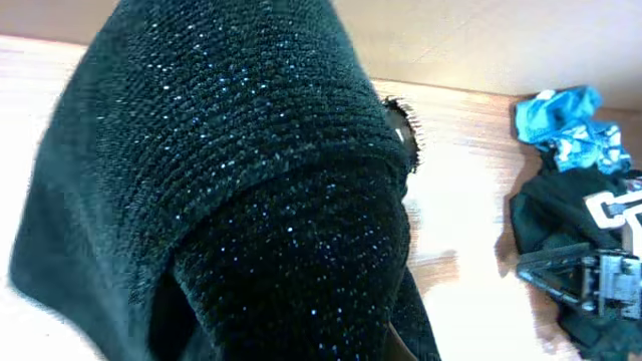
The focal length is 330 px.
Seen from the camera, point (33, 308) lies at a depth of 292 millimeters.
The z-distance from the camera to point (559, 202) is 516 millimeters.
Point (488, 63) sits 481 millimeters from the camera.
Point (618, 49) appears at a camera distance of 478 millimeters.
